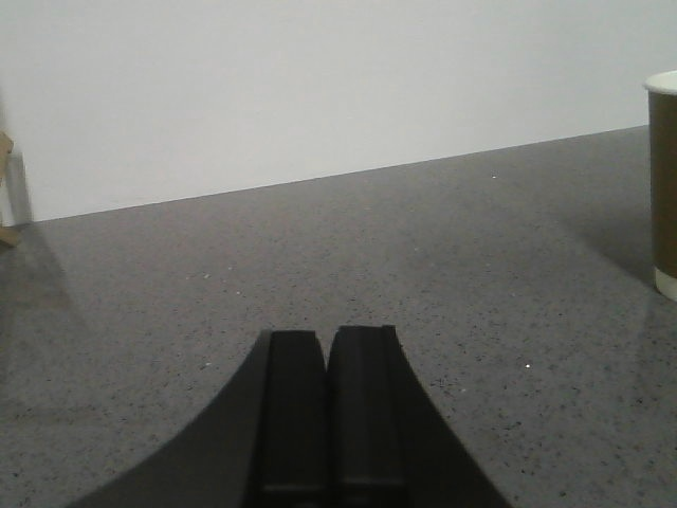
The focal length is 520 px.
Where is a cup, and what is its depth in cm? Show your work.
Position in the image: (661, 85)
Edges: (660, 73), (660, 291)
Span in pixels = 291 − 73 = 218 px
True span ≈ 13.5 cm
Depth = focal length × true span / span in pixels = 520 × 13.5 / 218 = 32.2 cm
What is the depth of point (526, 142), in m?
0.704
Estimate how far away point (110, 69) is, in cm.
63.7
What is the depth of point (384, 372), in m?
0.102
